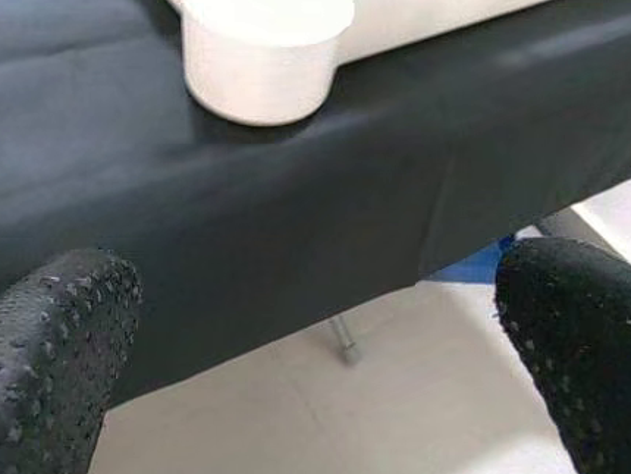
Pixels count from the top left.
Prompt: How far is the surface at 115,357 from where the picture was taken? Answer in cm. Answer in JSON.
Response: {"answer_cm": 8.9}

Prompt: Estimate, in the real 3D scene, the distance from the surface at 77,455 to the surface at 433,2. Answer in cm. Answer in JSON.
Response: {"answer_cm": 24.4}

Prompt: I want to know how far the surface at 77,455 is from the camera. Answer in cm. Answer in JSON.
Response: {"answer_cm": 7.3}

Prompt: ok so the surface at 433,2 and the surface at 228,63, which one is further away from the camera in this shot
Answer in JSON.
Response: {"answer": "surface at 433,2"}

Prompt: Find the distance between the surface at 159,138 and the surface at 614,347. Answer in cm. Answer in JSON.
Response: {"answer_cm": 18.3}

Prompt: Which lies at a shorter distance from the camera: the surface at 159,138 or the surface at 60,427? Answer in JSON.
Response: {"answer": "surface at 60,427"}

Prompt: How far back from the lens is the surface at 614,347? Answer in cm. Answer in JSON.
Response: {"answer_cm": 7.7}

